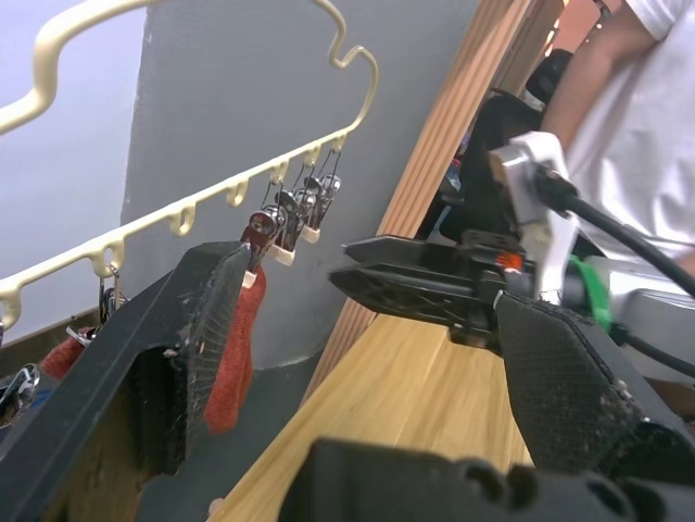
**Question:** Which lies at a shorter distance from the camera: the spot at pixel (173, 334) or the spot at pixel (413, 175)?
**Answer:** The spot at pixel (173, 334)

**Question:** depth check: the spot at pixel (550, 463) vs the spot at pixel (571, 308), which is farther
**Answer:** The spot at pixel (571, 308)

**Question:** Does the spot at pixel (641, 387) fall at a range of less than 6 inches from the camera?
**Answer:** Yep

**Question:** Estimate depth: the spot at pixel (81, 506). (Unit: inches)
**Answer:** 2.3 inches

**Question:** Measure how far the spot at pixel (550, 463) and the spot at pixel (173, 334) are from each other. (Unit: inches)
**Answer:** 2.7 inches

